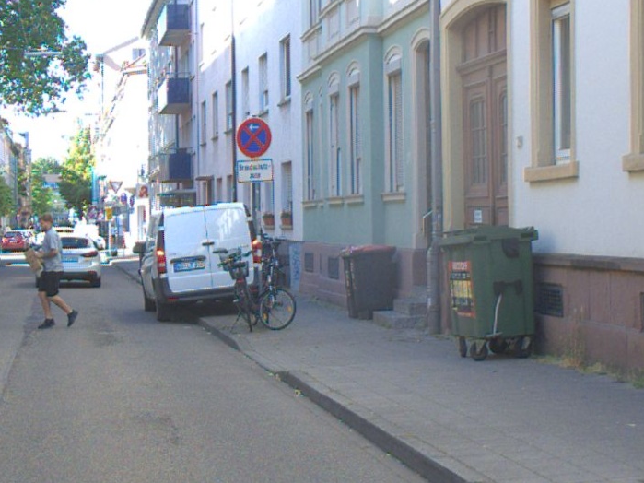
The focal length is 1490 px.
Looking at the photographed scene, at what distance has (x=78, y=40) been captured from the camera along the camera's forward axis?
3035 inches

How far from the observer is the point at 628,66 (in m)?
13.9

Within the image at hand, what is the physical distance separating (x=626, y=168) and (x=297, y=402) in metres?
3.67

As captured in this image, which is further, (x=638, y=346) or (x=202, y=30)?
(x=202, y=30)

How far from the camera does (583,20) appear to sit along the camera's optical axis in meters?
15.0

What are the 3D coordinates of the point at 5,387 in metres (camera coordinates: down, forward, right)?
(1.39, 14.76, -3.16)

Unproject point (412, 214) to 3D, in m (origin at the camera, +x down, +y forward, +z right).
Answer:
(-0.39, 22.53, 1.35)

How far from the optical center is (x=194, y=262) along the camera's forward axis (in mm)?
25422

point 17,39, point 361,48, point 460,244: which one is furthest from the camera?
point 17,39

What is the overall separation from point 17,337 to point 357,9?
795cm

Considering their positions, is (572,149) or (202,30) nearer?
(572,149)

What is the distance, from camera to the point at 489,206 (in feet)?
62.1

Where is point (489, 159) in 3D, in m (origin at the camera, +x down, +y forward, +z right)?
(-0.99, 19.06, 2.12)

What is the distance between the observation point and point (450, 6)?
19.7m

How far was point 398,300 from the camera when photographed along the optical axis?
21833 millimetres

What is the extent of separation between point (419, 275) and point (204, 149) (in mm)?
32343

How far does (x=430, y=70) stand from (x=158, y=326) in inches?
243

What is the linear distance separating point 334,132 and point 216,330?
5.78 m

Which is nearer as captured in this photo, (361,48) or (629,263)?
(629,263)

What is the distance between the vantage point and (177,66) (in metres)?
64.8

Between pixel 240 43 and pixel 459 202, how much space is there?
23717 millimetres

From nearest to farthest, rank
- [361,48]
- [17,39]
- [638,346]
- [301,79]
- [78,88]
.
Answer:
[638,346] → [361,48] → [301,79] → [17,39] → [78,88]

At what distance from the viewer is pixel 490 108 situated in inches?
738
